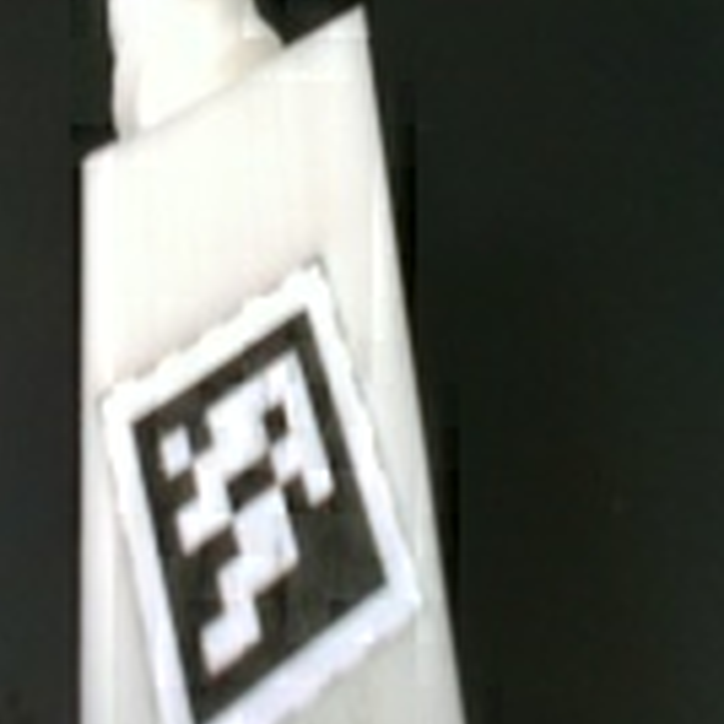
[request] Distance of the spot at (505, 629) relative to the spot at (78, 364)? Report lengths in centimeters. Answer in JSON.
[reply] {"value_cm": 7}
[request] Farther one, the spot at (505, 629) or the spot at (94, 72)? Answer in JSON.
[reply] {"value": "spot at (94, 72)"}
[request] What is the true 3D distance from the spot at (29, 343) to the spot at (586, 94)? Report lengths in centimeters. Answer in JSON.
[reply] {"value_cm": 9}
